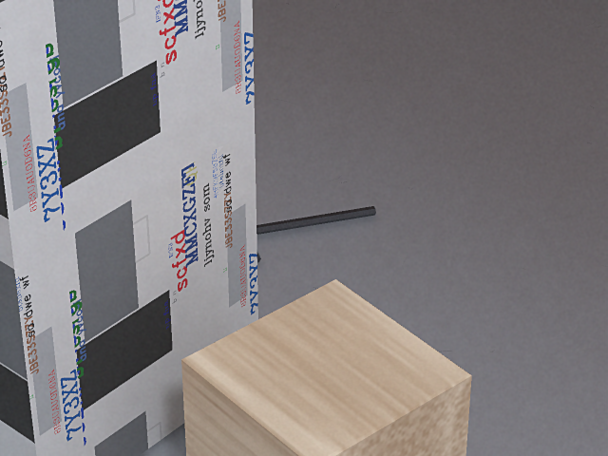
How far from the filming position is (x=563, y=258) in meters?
0.629

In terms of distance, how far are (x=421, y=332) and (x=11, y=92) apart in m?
0.201

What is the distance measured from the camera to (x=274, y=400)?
48.3 centimetres

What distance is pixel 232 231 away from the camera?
0.538 metres

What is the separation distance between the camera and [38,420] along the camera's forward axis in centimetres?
50.2

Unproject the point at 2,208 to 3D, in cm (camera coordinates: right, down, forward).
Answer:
(-7.7, -0.5, 46.0)

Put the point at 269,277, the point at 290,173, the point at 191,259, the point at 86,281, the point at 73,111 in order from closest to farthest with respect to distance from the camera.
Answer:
the point at 73,111, the point at 86,281, the point at 191,259, the point at 269,277, the point at 290,173

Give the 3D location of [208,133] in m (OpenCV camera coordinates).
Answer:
(-0.027, -0.027, 0.510)

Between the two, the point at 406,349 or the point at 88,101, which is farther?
the point at 406,349

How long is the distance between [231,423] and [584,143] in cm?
25.1

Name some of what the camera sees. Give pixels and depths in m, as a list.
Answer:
- hex key (314, 220): 0.643 m

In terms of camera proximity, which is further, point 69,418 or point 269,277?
point 269,277

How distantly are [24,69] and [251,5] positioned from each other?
0.273 ft

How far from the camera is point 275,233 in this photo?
25.24 inches

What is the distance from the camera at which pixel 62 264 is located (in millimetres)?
483

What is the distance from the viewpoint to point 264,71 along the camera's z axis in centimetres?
73.1

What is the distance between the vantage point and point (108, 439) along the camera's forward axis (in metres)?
0.532

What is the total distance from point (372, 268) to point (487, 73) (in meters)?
0.140
